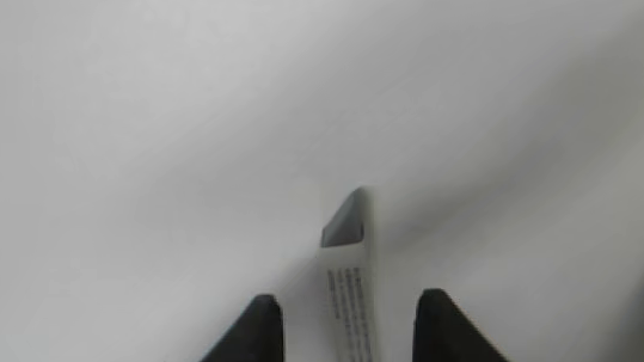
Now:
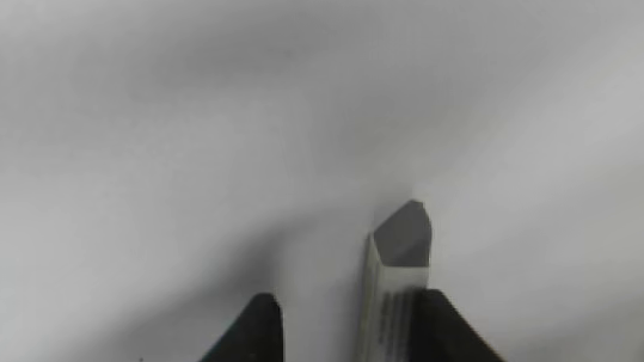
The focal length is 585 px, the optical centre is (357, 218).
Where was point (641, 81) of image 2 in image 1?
[519, 49]
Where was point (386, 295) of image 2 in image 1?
[332, 272]
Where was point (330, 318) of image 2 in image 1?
[305, 307]
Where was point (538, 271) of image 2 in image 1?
[481, 238]
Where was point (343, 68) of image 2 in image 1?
[260, 89]
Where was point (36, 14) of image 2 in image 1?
[28, 94]
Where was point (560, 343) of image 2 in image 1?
[526, 305]
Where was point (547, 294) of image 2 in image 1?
[498, 258]
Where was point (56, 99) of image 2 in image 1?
[53, 155]
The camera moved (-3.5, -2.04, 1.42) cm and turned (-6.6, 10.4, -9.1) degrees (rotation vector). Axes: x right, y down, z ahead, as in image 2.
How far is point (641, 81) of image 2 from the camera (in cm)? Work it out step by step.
Match in image 1: (519, 49)
Lens distortion: small
Corrected for the turn = (519, 49) rotated by (6.6, -10.4, 9.1) degrees = (443, 1)
Shift in x = 443 - 641 = -198 px
Pixels from centre = 443 - 357 = 86 px
Depth = (focal length × move right - pixels from centre × move ahead) / shift = (585 × (-3.5) - 86 × 1.42) / (-198) = (-2047.5 - 122.12) / (-198) = -2169.62 / (-198) = 11.0 cm
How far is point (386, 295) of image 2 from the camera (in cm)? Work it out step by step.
Match in image 1: (332, 272)
Lens distortion: small
Corrected for the turn = (332, 272) rotated by (6.6, -10.4, 9.1) degrees = (221, 192)
Shift in x = 221 - 386 = -165 px
Pixels from centre = 221 - 357 = -136 px
Depth = (focal length × move right - pixels from centre × move ahead) / shift = (585 × (-3.5) - (-136) × 1.42) / (-165) = (-2047.5 - (-193.12)) / (-165) = -1854.38 / (-165) = 11.2 cm
